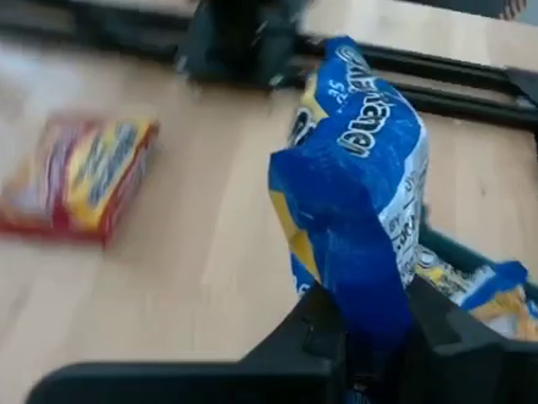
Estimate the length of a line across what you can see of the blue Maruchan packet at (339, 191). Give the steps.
Actual span ≈ 3.5 cm
Opposite edges: (268, 185), (421, 200)
Span in pixels = √((421 - 268)² + (200 - 185)²) = 154 px
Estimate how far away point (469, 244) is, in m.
0.405
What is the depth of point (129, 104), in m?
0.453
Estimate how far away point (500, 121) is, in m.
0.479
